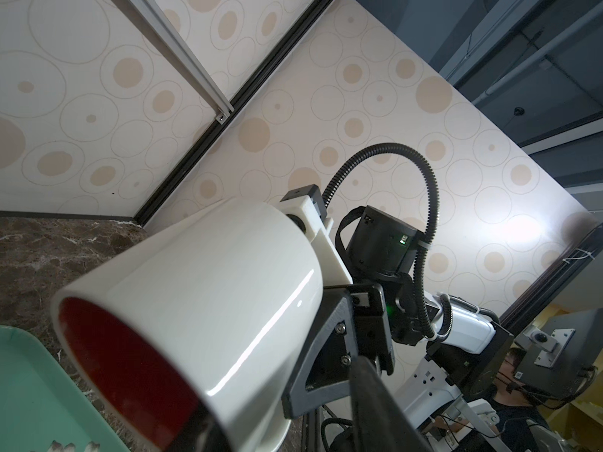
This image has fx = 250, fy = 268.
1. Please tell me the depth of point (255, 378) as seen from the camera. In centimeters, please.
Estimated at 7.8 cm.
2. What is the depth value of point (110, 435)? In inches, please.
Roughly 11.9 in from the viewpoint.
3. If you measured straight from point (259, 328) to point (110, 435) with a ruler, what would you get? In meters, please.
My estimate is 0.376 m.
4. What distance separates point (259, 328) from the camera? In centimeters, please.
The depth is 8.2 cm.
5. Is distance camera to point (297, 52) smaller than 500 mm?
no
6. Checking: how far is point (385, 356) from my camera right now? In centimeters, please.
19.7 cm.
